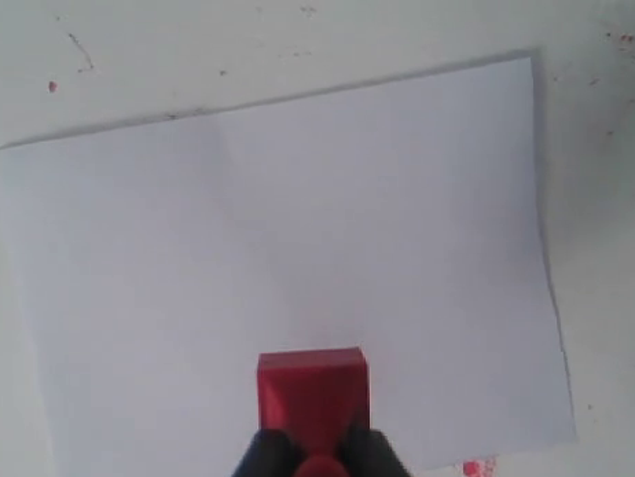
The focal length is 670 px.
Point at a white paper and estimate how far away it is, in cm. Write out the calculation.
Pixel: (282, 234)
Opposite edges: (33, 339), (545, 252)
Size in the image = √((545 − 33)² + (339 − 252)²) = 519 px
Physical size ≈ 14.1 cm
Distance = focal length × physical size / size in the image = 670 × 14.1 / 519 = 18.2 cm
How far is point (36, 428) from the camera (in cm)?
18.7
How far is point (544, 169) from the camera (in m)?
0.183
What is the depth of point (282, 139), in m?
0.181
